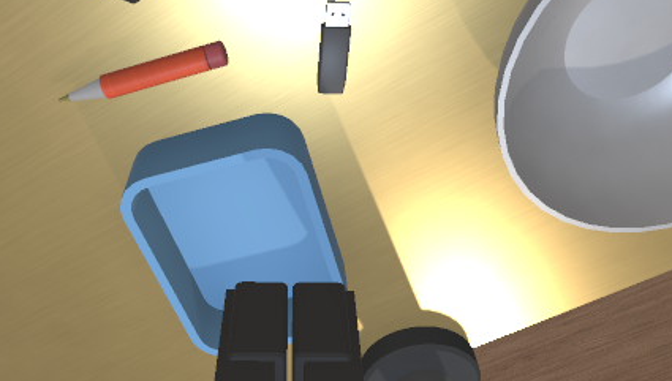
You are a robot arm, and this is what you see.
the plug located at (334, 48) observed depth:
33.0 cm
the tray located at (230, 217) camera distance:
39.1 cm
depth gap the spot at pixel (298, 242) vs the spot at pixel (511, 51):
12.2 cm
